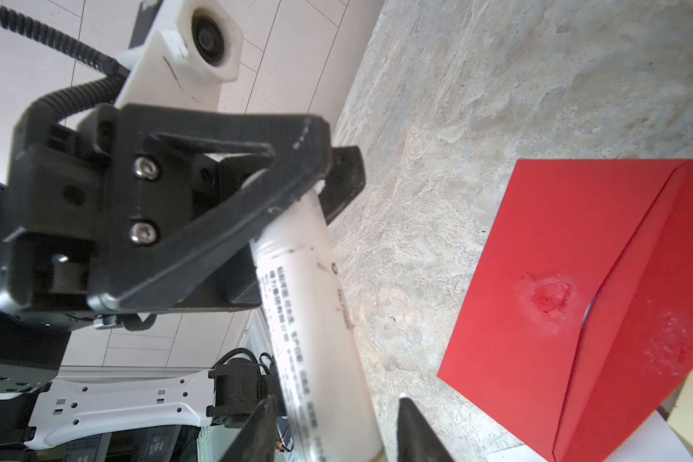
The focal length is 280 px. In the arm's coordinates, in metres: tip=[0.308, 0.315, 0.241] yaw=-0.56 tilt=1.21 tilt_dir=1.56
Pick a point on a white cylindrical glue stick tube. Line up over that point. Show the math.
White cylindrical glue stick tube: at (316, 332)
Where the gripper would land: (561, 406)
Gap right in the image: about 0.023 m (measured in the arm's xy plane; from this camera angle, the point appears left of the landing spot)
Gap up in the image: about 0.020 m
Image right, in the arm's axes = (cos(yaw), sin(yaw)) = (cos(-0.56), sin(-0.56)) = (0.847, -0.531)
Image up, in the arm's axes = (-sin(yaw), cos(yaw)) = (0.531, 0.847)
Move = gap right * image right + gap up * image up = 0.023 * (0.847, -0.531) + 0.020 * (0.531, 0.847) = (0.030, 0.005) m
New position = tip + move = (0.308, 0.315) + (0.030, 0.005) = (0.338, 0.320) m
Distance to move = sqrt(0.030^2 + 0.005^2) = 0.030 m
Lined up before moving (within 0.02 m)? 0.030 >= 0.02, so no
